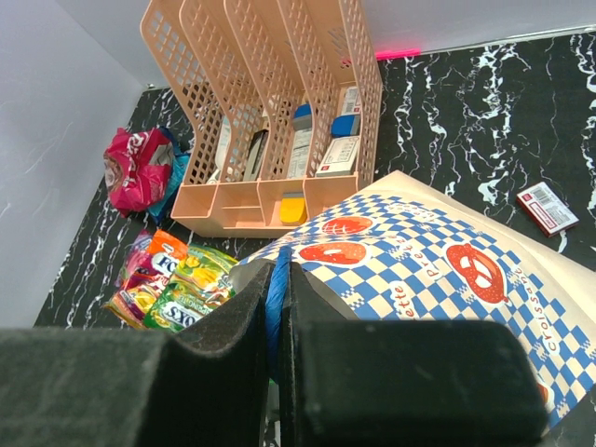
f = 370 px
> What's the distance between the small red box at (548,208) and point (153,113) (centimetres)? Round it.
roughly 88cm
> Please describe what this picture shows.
A dark gripper is positioned over a black marbled surface holding a peach-coloured organiser with compartments, several colourful packets, a small red and white box, and a blue and white checked item with red oval designs.
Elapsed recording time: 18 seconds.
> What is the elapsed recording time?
18 seconds.
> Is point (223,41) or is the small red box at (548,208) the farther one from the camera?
point (223,41)
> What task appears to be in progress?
The gripper appears to be handling or reaching for items on the marbled surface, possibly to sort them.
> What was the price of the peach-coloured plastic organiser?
The photo cannot show what the organiser cost.
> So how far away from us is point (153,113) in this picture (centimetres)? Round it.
roughly 94cm
